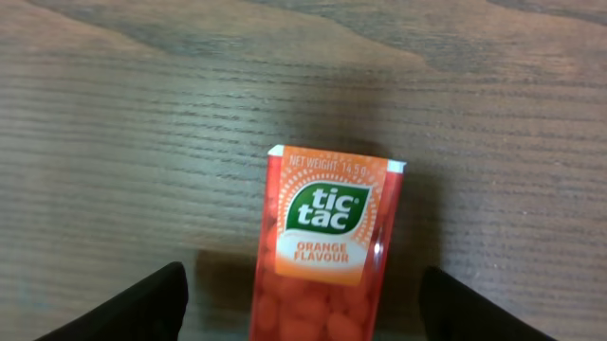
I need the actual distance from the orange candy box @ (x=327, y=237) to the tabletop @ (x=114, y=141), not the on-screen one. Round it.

8 cm

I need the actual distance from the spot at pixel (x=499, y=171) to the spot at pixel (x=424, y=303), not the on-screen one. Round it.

5 cm

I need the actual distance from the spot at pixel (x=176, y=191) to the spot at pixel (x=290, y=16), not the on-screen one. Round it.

7 cm

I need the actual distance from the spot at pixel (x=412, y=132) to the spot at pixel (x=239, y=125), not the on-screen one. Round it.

5 cm

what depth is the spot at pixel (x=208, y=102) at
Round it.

10 cm

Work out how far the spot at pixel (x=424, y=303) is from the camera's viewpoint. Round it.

9 cm

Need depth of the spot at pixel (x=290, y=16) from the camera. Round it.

10 cm

